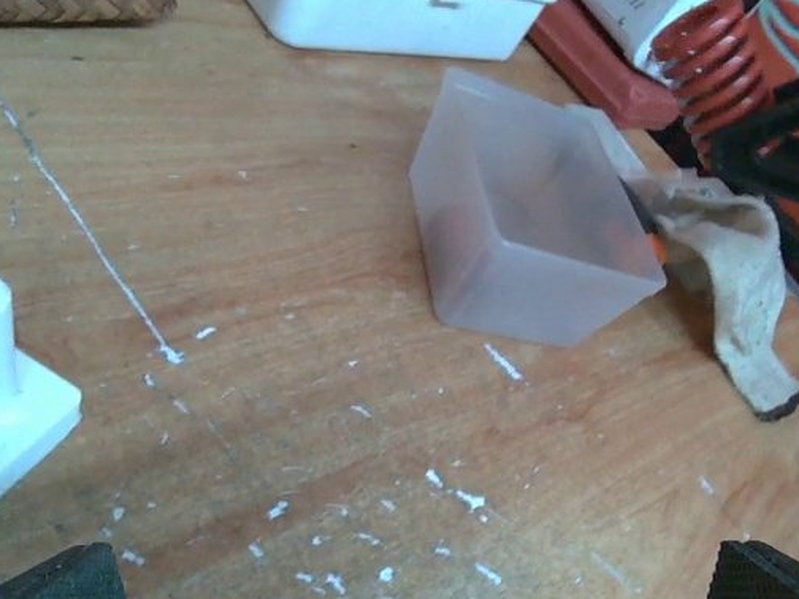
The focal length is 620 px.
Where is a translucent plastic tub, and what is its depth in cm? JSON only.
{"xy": [538, 254], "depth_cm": 28.4}
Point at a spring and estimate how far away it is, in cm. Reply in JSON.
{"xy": [707, 54], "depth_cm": 20.2}
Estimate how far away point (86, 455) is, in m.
0.218
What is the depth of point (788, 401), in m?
0.429
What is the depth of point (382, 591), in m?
0.238
